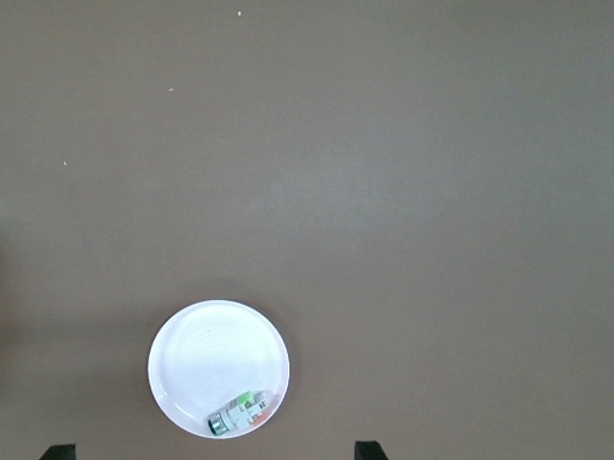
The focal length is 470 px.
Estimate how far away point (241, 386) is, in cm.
62.8
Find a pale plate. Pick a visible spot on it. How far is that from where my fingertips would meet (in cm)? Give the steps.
Where the fingertips would meet: at (215, 452), depth ≈ 16.4 cm
Pale plate: at (217, 350), depth ≈ 62.5 cm
Forward = object depth - fingertip depth = 62.5 - 16.4 = 46.1 cm
Right of the fingertips ≈ -2.8 cm
Down from the fingertips ≈ 3.4 cm
Straight-line distance = √(forward² + right² + down²) = √(46.1² + (-2.8)² + 3.4²) = 46.3 cm
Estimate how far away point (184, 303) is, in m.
0.627
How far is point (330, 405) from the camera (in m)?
0.634
